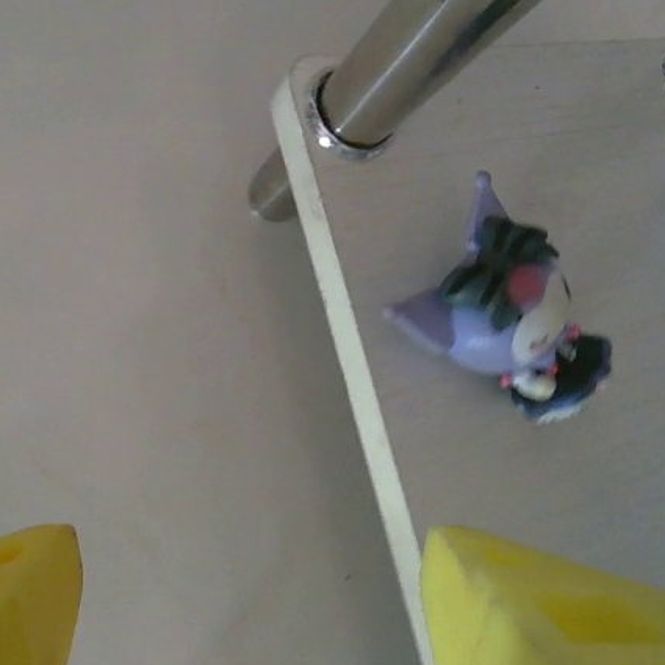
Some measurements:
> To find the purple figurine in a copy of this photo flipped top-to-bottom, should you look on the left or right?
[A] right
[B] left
A
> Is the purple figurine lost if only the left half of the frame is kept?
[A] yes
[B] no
A
